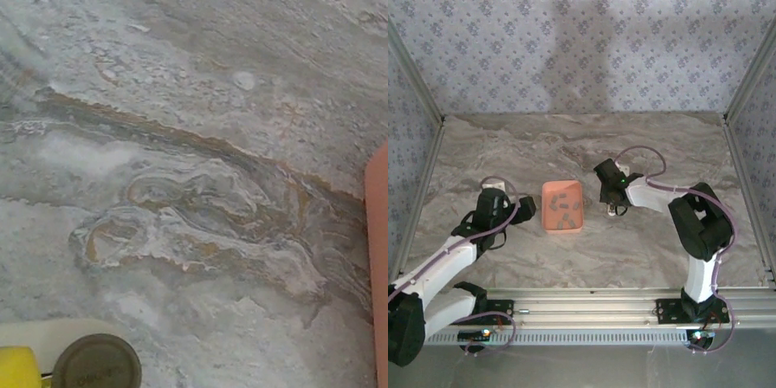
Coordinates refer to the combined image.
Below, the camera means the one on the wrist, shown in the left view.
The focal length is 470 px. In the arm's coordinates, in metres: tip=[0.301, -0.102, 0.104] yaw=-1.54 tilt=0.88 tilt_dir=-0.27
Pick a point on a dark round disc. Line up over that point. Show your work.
Dark round disc: pixel (96, 375)
Going straight down, the gripper lands at: (186, 379)
Gap right in the picture ≈ -0.032 m
Gap up in the picture ≈ 0.000 m
Picture right, in the arm's axes = (cos(yaw), sin(yaw)) = (cos(-1.54), sin(-1.54)) = (0.031, -1.000)
Picture up, in the arm's axes = (-sin(yaw), cos(yaw)) = (1.000, 0.031)
Move = gap right * picture right + gap up * picture up = -0.032 * (0.031, -1.000) + 0.000 * (1.000, 0.031) = (-0.001, 0.032) m
Goal = tip + move = (0.301, -0.102) + (-0.001, 0.032) = (0.300, -0.070) m
Distance to move = sqrt((-0.001)^2 + 0.032^2) = 0.032 m
Already lined up (within 0.02 m)? 0.032 >= 0.02, so no
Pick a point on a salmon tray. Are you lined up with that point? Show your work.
Salmon tray: pixel (386, 305)
Going straight down, the gripper lands at: (186, 379)
Gap right in the picture ≈ 0.077 m
Gap up in the picture ≈ 0.028 m
Picture right, in the arm's axes = (cos(yaw), sin(yaw)) = (cos(-1.54), sin(-1.54)) = (0.031, -1.000)
Picture up, in the arm's axes = (-sin(yaw), cos(yaw)) = (1.000, 0.031)
Move = gap right * picture right + gap up * picture up = 0.077 * (0.031, -1.000) + 0.028 * (1.000, 0.031) = (0.030, -0.076) m
Goal = tip + move = (0.301, -0.102) + (0.030, -0.076) = (0.331, -0.178) m
Distance to move = sqrt(0.030^2 + (-0.076)^2) = 0.082 m
Lined up (within 0.02 m)? 0.082 >= 0.02, so no
